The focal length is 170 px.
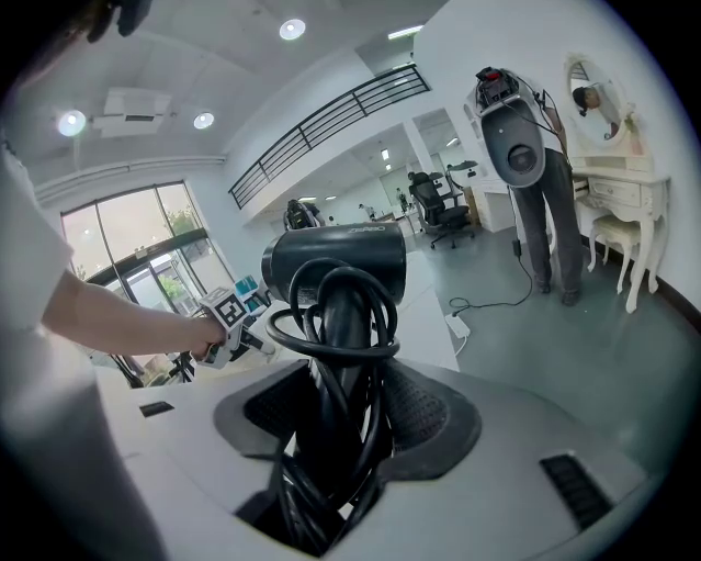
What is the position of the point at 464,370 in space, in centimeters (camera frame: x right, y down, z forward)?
(64.9, 51.4, 77.6)

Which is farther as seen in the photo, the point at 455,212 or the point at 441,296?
the point at 455,212

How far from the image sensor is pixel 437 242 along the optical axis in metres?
2.556

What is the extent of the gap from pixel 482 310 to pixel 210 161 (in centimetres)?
714.3

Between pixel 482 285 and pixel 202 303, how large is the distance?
1.771 meters

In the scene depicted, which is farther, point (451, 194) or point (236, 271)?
point (236, 271)

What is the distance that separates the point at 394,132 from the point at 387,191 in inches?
123.98

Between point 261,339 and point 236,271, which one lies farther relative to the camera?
point 236,271

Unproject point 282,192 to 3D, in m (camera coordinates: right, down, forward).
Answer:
(-1.849, -2.392, 3.998)

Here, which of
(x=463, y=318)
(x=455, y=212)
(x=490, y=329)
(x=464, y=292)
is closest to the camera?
(x=490, y=329)

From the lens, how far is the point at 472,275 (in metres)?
1.438

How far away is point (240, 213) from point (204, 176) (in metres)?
1.735

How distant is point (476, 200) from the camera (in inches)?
78.81

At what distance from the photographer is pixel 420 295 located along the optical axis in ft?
1.131

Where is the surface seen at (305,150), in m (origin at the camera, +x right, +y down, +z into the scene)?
(-1.126, -3.274, 3.459)

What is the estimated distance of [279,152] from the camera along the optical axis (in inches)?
140.19

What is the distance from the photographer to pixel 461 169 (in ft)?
7.327

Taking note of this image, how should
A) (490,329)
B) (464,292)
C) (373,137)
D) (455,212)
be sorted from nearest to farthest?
(490,329) → (464,292) → (455,212) → (373,137)

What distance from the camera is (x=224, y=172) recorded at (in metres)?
4.155

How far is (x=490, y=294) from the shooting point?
1.123 meters

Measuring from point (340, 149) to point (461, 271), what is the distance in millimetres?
3616

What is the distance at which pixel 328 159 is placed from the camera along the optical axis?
3.370m

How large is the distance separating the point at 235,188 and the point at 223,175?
77.3 centimetres
